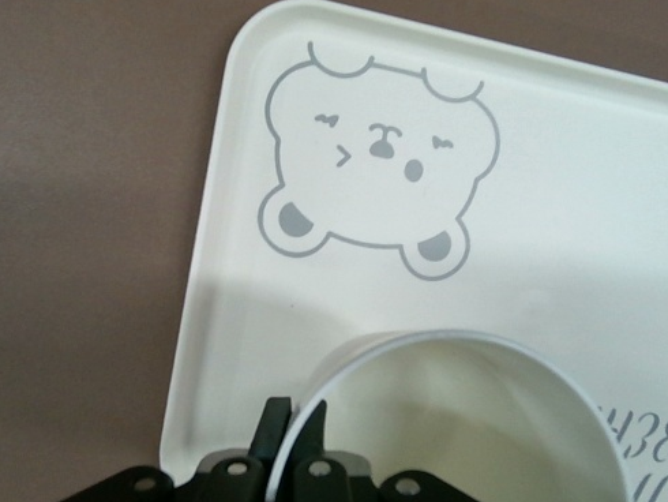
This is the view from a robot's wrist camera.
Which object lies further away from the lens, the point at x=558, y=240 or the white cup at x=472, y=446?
The point at x=558, y=240.
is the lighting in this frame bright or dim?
Dim
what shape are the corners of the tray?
Rounded
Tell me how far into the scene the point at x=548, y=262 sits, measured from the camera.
9.5 in.
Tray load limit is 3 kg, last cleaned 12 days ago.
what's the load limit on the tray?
3 kg
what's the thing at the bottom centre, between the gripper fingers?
It's a white cup, held by its rim.
